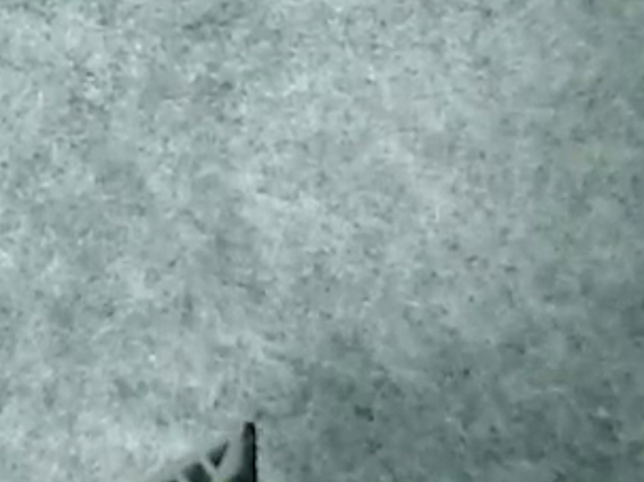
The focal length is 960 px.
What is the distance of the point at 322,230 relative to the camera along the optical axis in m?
0.149

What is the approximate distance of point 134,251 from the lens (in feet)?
0.487

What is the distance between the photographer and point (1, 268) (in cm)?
14.8

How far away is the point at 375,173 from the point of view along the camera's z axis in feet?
0.493

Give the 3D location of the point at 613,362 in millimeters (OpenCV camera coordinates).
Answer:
(45, 19, 146)

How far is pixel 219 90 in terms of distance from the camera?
0.152 meters

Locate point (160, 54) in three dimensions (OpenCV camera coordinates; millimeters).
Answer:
(-25, -29, 153)

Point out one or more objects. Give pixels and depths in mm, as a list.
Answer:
- grey carpet (294, 96): 152 mm

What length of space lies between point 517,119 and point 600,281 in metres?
0.028

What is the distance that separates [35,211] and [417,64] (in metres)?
0.064

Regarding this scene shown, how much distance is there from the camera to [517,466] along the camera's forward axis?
0.143 m

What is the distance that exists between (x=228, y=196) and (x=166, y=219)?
1.0 cm

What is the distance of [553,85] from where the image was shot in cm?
15.3

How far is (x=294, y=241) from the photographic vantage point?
149 millimetres
